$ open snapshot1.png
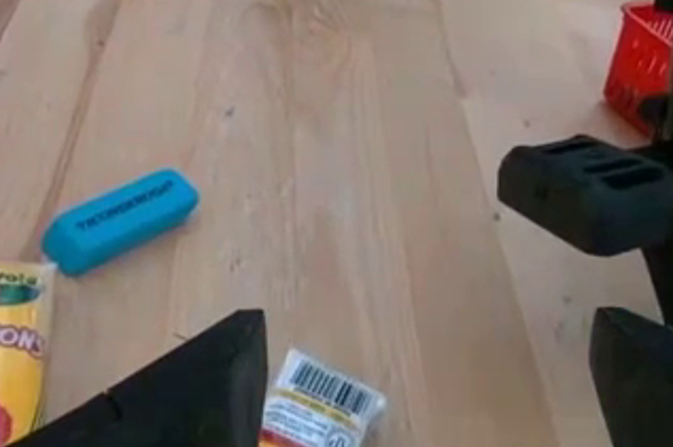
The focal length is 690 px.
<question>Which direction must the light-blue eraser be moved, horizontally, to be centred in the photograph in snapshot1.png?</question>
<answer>right</answer>
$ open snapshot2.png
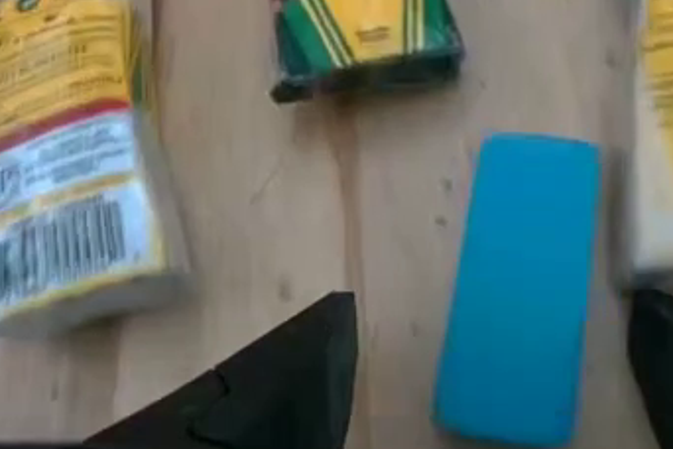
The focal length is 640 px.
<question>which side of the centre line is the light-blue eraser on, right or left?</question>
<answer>right</answer>
